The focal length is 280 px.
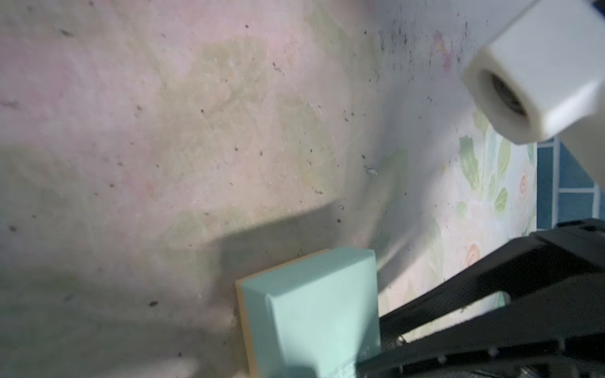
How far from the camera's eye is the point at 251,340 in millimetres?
91

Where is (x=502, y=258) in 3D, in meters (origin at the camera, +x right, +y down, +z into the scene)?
(0.081, 0.027, 0.114)

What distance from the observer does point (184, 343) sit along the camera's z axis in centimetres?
8.3

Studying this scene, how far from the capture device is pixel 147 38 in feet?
0.27

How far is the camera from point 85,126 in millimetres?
71

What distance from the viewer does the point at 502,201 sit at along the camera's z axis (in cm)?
28.5

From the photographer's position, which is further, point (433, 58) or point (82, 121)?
point (433, 58)

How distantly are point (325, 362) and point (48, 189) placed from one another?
89 millimetres

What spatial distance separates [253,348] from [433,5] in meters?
0.20

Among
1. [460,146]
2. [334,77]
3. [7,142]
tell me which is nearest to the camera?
[7,142]

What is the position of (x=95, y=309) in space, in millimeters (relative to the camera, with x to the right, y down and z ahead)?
(-55, 30, 70)

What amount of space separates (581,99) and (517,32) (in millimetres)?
22

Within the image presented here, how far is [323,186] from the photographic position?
0.407 feet

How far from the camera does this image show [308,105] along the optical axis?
118 millimetres

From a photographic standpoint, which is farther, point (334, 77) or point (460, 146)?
point (460, 146)

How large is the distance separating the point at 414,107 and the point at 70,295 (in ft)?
0.58

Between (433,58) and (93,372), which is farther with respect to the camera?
(433,58)

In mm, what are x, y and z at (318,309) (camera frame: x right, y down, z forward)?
(5, 36, 86)

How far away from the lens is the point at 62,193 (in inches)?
2.64

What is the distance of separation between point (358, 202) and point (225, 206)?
0.07m

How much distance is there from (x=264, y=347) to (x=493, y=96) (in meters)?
0.10

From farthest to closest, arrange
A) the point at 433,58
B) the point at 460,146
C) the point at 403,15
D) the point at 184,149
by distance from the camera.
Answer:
the point at 460,146
the point at 433,58
the point at 403,15
the point at 184,149

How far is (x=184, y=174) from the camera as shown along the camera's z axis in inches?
3.38
